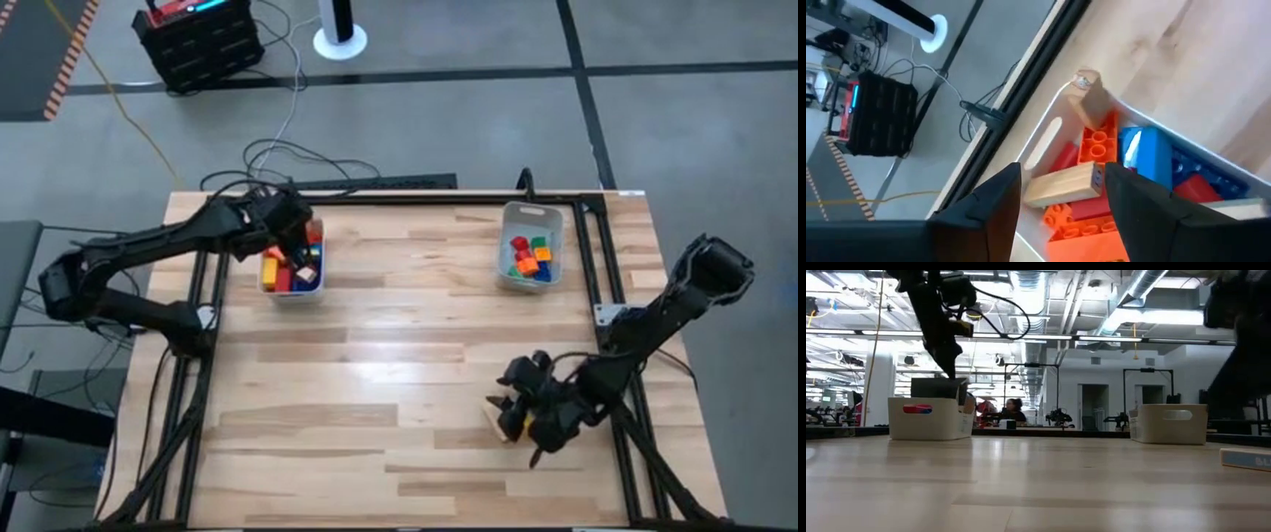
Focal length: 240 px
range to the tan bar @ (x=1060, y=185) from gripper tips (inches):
3.7
